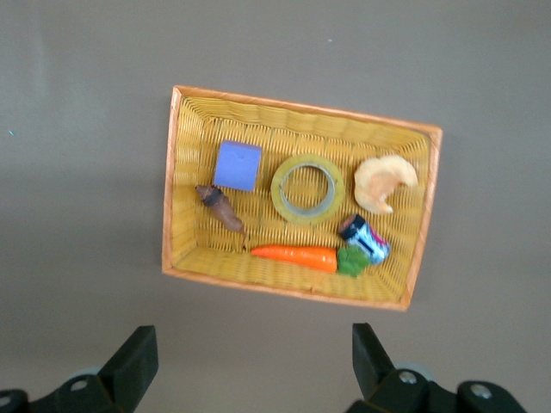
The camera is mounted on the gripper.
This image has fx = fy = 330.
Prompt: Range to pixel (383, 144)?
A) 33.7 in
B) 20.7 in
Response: B

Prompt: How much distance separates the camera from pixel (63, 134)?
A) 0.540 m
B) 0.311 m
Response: A

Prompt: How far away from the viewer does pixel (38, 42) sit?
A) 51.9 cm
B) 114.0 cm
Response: A

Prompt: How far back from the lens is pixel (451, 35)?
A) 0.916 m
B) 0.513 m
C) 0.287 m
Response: B

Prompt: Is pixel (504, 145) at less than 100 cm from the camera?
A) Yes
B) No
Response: A

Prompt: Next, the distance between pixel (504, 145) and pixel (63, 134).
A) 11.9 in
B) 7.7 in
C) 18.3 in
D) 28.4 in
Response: D

